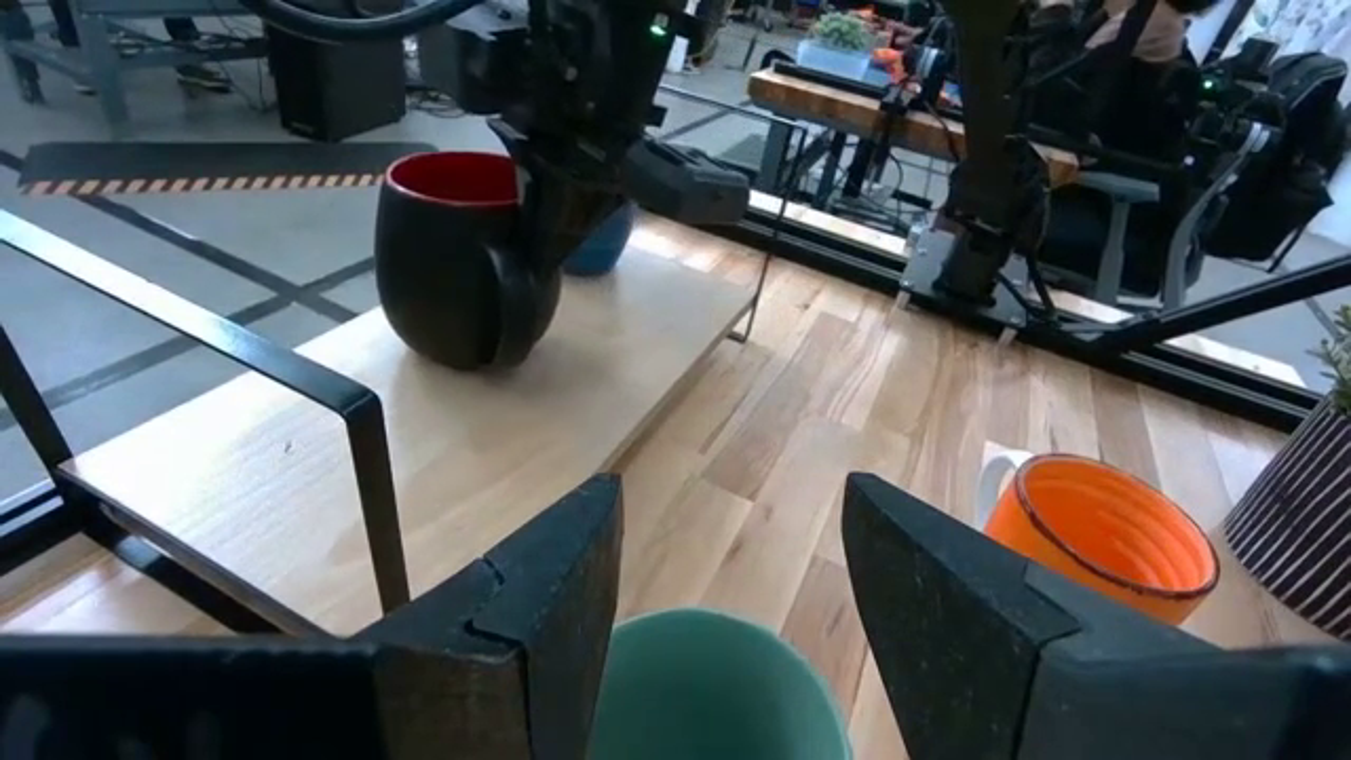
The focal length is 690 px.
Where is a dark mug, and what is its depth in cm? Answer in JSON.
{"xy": [467, 294], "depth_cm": 35.7}
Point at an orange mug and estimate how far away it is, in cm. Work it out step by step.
Pixel: (1077, 514)
Endpoints: (984, 468), (1214, 583)
Size in pixels = sqrt((1214 - 984)^2 + (583 - 468)^2) = 257 px
Real size ≈ 11.9 cm
Depth = focal length * real size / size in pixels = 690 * 11.9 / 257 = 31.9 cm
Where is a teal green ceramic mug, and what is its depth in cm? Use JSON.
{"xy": [714, 695], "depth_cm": 23.8}
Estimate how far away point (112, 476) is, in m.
0.298
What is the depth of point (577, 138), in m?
0.307
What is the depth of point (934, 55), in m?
1.593
